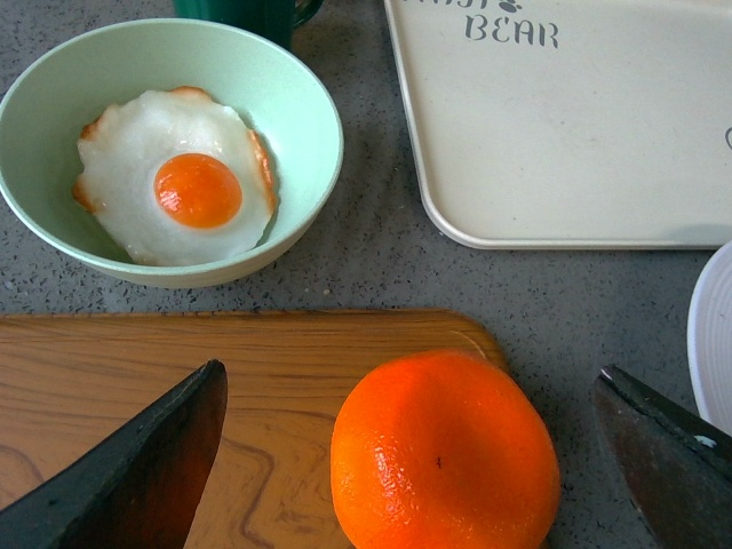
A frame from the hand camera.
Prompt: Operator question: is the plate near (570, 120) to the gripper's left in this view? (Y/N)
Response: N

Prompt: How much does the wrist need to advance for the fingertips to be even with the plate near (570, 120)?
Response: roughly 240mm

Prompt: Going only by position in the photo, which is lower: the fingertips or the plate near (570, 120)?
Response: the fingertips

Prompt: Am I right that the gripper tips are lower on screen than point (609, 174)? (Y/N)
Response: Y

